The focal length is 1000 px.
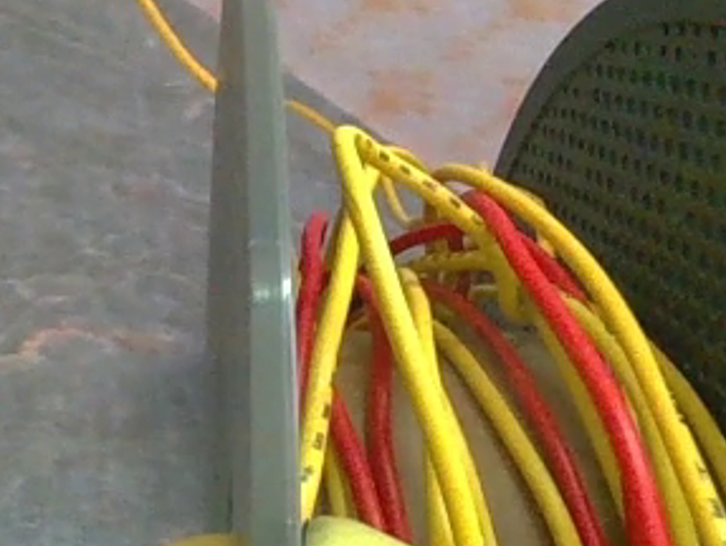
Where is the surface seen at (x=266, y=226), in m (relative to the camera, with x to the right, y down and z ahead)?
(-0.007, -0.004, 0.074)

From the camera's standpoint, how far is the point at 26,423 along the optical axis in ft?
1.444

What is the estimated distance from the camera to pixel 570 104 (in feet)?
0.571

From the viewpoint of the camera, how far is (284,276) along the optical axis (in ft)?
0.236

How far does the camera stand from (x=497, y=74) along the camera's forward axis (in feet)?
2.278

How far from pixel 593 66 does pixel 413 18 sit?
19.91 inches

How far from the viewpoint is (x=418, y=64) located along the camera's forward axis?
2.257ft

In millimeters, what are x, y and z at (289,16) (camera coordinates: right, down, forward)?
(-49, -171, 651)

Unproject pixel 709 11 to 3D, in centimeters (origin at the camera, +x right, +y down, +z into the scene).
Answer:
(4.6, -3.5, 13.4)

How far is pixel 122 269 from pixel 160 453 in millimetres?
97

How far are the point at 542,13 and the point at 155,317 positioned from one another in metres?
0.323

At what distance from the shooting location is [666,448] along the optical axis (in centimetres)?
12.0

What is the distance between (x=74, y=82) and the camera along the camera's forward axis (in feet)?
1.759

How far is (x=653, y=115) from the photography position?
0.146 metres

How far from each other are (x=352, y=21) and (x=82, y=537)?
1.233ft

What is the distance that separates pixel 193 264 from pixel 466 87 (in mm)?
259

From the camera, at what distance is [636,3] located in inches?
5.97
